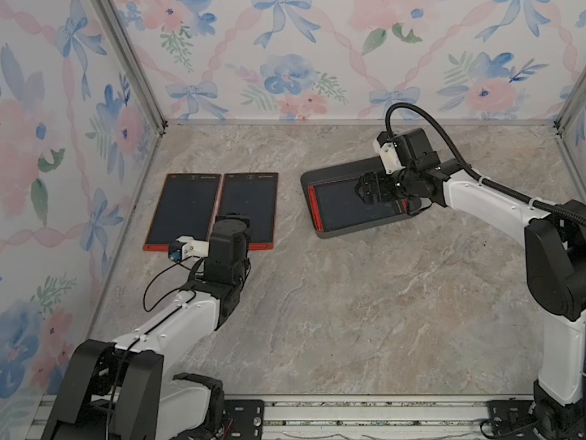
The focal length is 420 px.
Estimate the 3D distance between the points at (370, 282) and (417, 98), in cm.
55.1
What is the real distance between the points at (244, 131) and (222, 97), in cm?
11.5
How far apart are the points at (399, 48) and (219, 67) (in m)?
0.47
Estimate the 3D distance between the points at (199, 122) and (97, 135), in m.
0.32
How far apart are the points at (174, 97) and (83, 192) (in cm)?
39.5
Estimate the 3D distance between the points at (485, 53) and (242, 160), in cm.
69.9
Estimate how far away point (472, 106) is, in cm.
123.1
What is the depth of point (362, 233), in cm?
100.7
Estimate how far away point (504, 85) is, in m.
1.18
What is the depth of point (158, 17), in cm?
100.8
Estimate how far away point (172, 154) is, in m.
1.16
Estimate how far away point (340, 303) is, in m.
0.90
